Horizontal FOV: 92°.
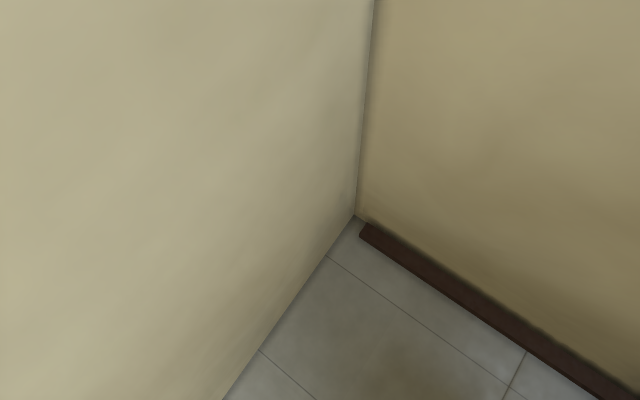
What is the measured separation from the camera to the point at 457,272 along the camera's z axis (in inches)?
61.22

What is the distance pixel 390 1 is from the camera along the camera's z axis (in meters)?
0.53

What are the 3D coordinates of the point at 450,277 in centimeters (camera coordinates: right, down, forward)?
(67.9, 40.3, 161.8)

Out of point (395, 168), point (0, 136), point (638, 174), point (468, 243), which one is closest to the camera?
point (0, 136)

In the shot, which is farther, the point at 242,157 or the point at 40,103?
the point at 242,157

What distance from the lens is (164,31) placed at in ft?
0.86

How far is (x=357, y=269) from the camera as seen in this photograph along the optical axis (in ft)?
5.79

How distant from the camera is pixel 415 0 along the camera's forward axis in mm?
503

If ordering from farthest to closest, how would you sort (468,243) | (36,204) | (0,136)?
(468,243), (36,204), (0,136)

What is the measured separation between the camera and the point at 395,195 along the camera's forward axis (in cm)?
122.9

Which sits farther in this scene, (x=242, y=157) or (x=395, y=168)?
(x=395, y=168)

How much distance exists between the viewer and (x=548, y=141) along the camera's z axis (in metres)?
0.57

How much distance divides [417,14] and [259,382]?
174.2 cm

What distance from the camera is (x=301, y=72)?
48.2 cm

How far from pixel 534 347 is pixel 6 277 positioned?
1.89m

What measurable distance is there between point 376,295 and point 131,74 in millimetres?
1651

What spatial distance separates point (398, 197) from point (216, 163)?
918 mm

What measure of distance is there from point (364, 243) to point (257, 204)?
4.172 feet

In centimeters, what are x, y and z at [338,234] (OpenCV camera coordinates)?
(10.8, 20.0, 180.6)

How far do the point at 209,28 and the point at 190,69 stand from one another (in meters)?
0.04

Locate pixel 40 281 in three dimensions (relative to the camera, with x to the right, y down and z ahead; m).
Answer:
(-0.268, 0.078, 0.299)

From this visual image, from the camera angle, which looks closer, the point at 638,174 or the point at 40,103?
the point at 40,103

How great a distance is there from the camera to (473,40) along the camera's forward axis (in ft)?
1.64
